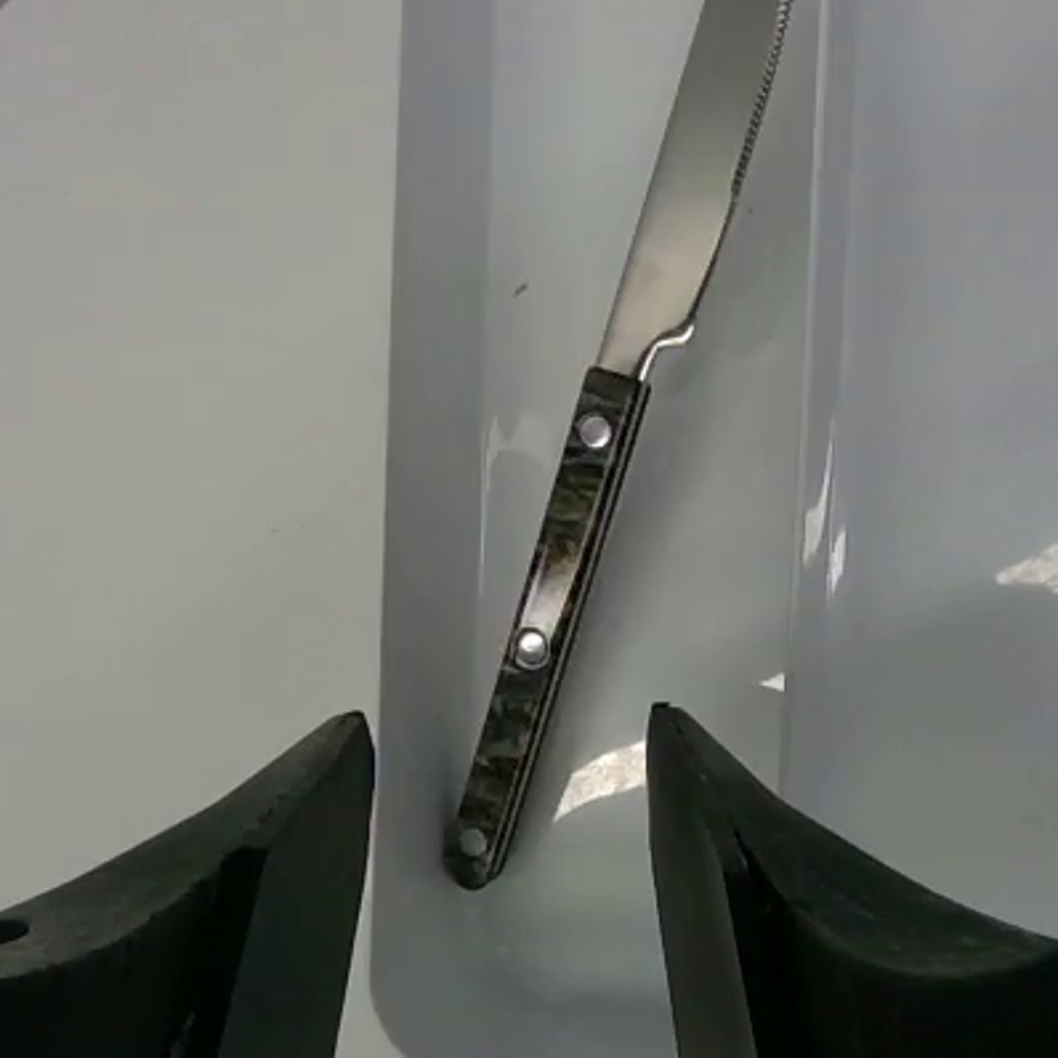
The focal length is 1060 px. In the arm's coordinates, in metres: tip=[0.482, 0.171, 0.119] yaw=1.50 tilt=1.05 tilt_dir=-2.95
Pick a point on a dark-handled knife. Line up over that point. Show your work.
Dark-handled knife: pixel (713, 118)
Going straight down, the gripper lands at: (681, 734)
Error right in the picture ~ 0.018 m
Error up in the picture ~ 0.121 m
Picture right, in the arm's axes = (cos(yaw), sin(yaw)) = (cos(1.50), sin(1.50)) = (0.071, 0.997)
Picture up, in the arm's axes = (-sin(yaw), cos(yaw)) = (-0.997, 0.071)
Move = error right * picture right + error up * picture up = 0.018 * (0.071, 0.997) + 0.121 * (-0.997, 0.071) = (-0.119, 0.027) m
Target = tip + move = (0.482, 0.171) + (-0.119, 0.027) = (0.363, 0.198) m
Length of the move = sqrt((-0.119)**2 + 0.027**2) = 0.122 m
Lined up before the move (within 0.02 m)? 0.122 >= 0.02, so no
